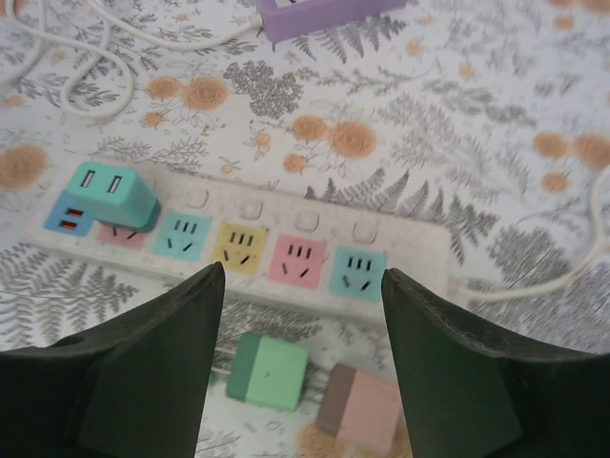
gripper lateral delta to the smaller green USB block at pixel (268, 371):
Left 1in.
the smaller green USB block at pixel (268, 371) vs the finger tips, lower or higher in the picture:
Lower.
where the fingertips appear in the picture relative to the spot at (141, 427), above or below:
Above.
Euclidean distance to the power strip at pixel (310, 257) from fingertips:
4in.
